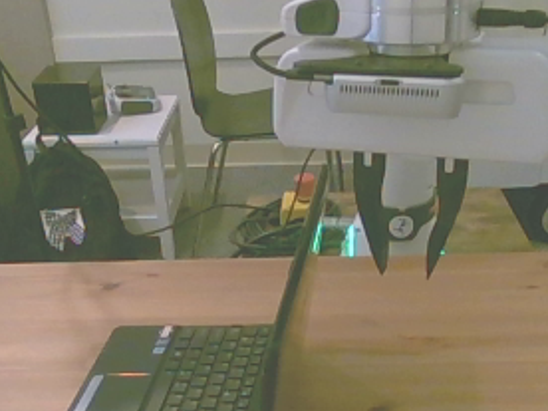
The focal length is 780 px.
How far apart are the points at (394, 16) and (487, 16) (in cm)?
6.5
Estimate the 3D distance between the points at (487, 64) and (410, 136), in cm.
6.9
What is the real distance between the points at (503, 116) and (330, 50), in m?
0.12
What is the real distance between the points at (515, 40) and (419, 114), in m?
0.07
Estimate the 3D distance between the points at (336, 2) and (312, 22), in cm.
2.1
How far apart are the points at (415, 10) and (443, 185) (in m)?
0.13
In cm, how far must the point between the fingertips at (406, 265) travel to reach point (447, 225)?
5.4
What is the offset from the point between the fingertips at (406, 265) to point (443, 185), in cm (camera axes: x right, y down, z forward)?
1.9, -5.3, -5.3
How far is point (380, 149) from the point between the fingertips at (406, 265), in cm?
9.6
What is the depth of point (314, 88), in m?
0.55
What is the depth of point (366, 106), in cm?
54.3
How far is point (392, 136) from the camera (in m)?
0.55
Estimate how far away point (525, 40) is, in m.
0.50
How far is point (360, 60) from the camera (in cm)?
52.5
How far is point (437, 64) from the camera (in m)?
0.51
